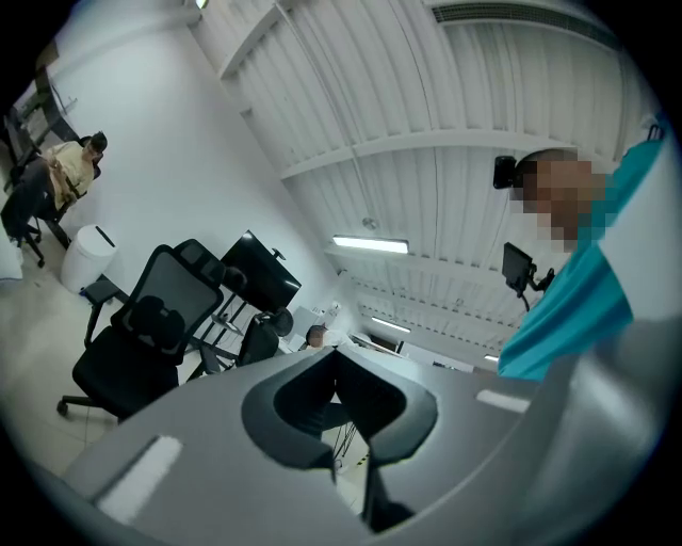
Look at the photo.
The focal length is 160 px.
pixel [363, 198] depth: 6.6 feet.
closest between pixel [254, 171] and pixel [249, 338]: Pixel [249, 338].
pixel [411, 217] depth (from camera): 6.0 feet.
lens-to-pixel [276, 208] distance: 7.6 feet.
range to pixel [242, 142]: 5.5 feet.
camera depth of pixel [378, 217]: 6.9 feet.
